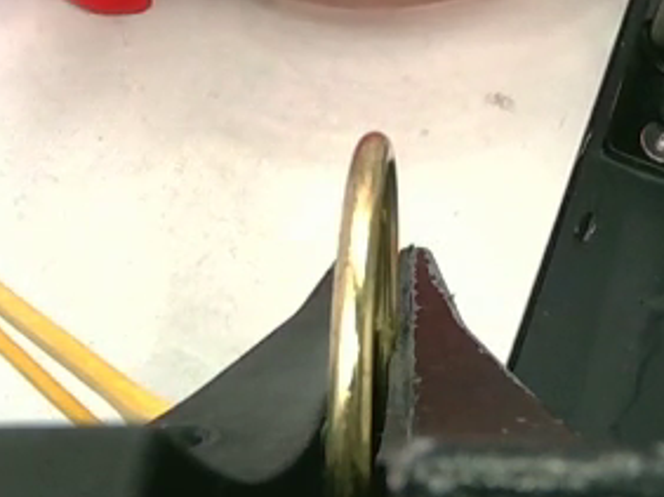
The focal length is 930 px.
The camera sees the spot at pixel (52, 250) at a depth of 527 mm.
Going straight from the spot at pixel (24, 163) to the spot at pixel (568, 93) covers 335 mm.
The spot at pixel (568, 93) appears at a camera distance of 585 mm.
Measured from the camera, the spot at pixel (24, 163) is 549 mm away.
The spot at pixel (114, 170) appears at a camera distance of 549 mm.
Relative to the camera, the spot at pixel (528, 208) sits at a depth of 549 mm.
